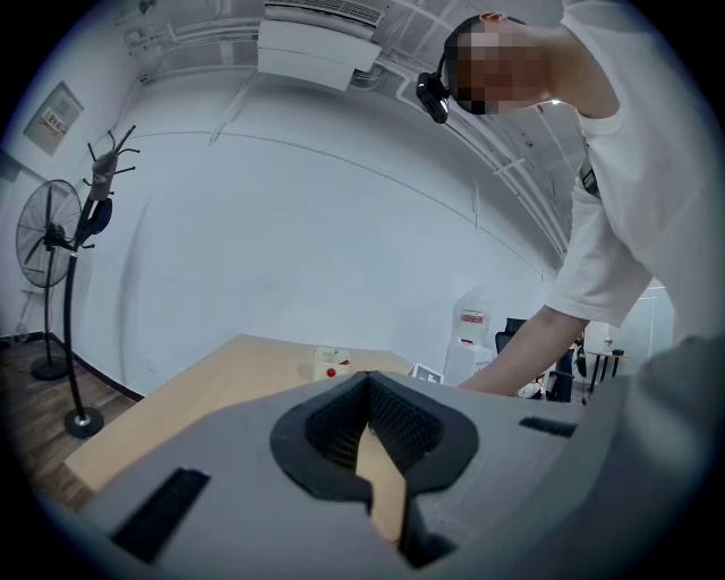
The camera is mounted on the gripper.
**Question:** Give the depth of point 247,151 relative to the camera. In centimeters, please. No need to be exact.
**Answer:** approximately 93 cm

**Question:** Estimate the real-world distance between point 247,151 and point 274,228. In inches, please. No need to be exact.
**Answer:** approximately 28 in

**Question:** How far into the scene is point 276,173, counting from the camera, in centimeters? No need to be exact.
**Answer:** approximately 101 cm

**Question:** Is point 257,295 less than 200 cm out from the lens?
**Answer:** yes

